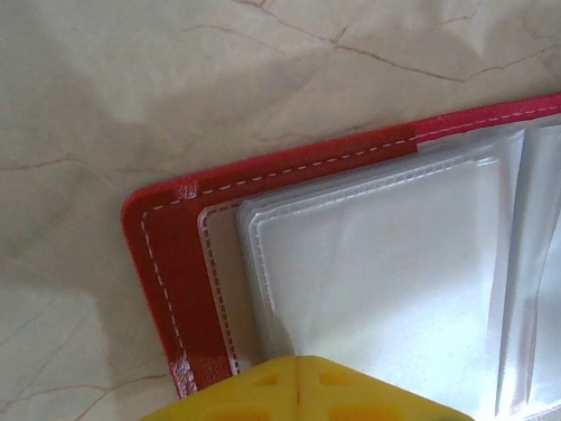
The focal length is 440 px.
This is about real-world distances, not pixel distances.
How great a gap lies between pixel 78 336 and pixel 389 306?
0.207 ft

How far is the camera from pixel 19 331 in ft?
0.263

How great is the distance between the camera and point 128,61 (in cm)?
6.8

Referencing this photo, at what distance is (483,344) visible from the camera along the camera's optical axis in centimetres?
11.5

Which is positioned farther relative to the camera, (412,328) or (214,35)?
(412,328)

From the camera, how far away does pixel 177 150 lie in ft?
0.249

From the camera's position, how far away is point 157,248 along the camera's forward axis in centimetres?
8.0

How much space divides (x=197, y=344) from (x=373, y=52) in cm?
6.7

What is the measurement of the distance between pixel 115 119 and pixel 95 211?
0.016 meters

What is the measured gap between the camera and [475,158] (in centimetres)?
9.1

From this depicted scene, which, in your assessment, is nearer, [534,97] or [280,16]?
[280,16]

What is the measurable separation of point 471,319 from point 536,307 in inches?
1.01

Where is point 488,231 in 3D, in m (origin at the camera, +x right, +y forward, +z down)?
(0.048, 0.099, 0.005)

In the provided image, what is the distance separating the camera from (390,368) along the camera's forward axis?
10.4 cm

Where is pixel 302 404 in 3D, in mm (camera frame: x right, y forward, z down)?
(4, 69, 31)

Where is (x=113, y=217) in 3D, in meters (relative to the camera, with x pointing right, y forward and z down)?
(-0.029, 0.077, 0.001)

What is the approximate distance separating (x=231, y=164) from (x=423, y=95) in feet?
0.135

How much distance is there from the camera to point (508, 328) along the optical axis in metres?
0.117

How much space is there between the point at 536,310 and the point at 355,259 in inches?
2.67

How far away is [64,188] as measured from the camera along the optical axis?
0.238 feet
